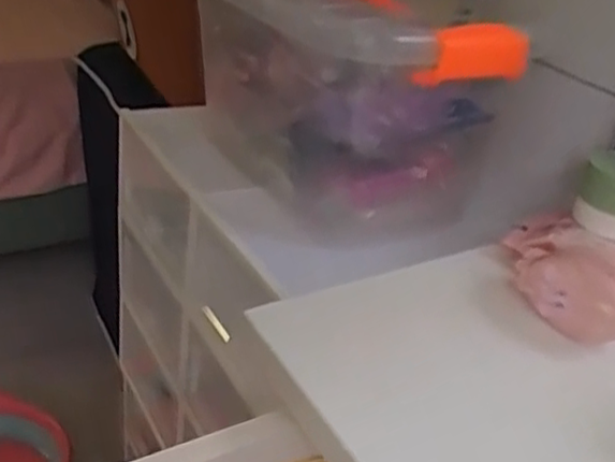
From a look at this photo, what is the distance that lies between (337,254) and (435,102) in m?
0.15

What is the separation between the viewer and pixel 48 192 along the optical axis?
1.67 meters

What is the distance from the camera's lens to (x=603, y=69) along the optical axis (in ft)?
1.92

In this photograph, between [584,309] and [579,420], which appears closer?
[579,420]

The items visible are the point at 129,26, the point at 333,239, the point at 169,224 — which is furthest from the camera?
the point at 129,26

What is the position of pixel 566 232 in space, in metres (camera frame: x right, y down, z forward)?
(0.192, 0.001, 0.536)

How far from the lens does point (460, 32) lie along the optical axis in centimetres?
51.2

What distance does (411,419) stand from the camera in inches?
17.10

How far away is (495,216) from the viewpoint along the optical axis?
0.69 metres

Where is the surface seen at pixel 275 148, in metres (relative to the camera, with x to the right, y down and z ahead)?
(-0.028, -0.072, 0.636)

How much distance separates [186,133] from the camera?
31.85 inches

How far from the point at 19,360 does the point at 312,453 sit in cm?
149.0

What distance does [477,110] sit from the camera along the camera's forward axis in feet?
1.93

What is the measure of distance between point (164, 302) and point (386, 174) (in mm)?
314

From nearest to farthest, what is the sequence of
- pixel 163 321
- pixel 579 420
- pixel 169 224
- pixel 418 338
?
pixel 579 420
pixel 418 338
pixel 169 224
pixel 163 321

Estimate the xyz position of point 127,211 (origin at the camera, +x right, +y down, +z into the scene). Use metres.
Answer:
(-0.212, -0.023, 0.847)

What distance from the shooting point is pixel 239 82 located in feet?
2.28

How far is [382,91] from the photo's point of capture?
555 mm

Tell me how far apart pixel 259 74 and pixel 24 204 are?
117.5cm

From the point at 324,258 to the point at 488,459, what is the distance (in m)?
0.26

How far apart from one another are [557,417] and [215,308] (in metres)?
0.35

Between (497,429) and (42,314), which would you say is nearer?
(497,429)

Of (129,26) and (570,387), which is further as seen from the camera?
(129,26)
